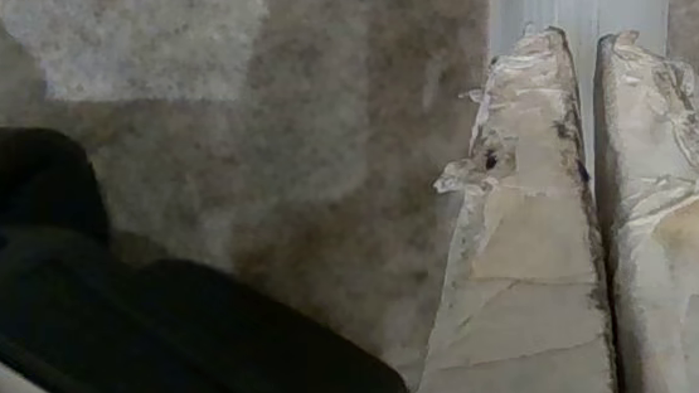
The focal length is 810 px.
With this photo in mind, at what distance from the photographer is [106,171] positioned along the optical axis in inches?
22.14

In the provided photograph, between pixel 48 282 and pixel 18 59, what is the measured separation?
23.8 centimetres

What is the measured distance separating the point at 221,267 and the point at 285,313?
59 millimetres

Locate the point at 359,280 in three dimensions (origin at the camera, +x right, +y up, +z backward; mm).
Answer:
(9, -54, -545)

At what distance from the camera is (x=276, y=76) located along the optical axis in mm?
509

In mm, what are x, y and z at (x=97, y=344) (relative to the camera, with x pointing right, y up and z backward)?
(-96, -57, -349)

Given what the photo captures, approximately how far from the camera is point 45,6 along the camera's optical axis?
20.92 inches

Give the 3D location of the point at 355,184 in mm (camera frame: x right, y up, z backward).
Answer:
(5, 8, -522)

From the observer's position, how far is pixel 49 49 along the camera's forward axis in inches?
21.30

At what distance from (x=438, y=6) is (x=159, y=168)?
21.1cm

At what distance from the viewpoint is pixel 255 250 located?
0.56m

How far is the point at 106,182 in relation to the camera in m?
0.56

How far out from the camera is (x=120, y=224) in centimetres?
57.4

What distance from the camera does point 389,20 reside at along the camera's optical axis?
479 mm

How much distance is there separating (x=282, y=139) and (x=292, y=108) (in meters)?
0.02

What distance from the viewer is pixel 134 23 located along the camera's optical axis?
521mm
